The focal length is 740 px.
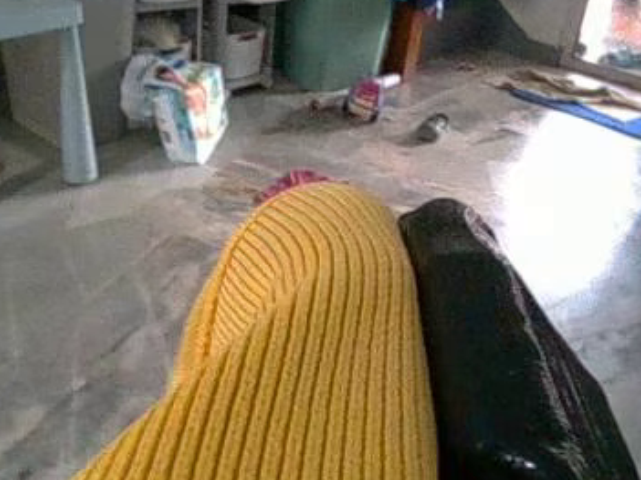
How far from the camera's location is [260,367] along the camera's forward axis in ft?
0.209

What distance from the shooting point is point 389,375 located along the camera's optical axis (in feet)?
0.211

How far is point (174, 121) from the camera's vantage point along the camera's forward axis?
184.4 cm

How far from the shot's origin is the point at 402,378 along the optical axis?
0.065 m

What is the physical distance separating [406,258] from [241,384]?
26 millimetres

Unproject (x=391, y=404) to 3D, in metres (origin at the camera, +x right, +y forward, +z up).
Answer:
(0.006, 0.062, -0.014)

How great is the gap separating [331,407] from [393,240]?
26 millimetres

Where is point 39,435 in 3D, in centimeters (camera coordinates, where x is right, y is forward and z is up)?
(-42.2, 112.8, -29.3)

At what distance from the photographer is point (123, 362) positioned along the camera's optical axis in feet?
4.188

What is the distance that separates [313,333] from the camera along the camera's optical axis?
67 mm

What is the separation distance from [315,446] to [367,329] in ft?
0.041

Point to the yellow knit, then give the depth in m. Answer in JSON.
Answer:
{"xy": [300, 406], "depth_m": 0.061}

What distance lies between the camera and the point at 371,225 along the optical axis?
83 mm

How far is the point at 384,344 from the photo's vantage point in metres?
0.067
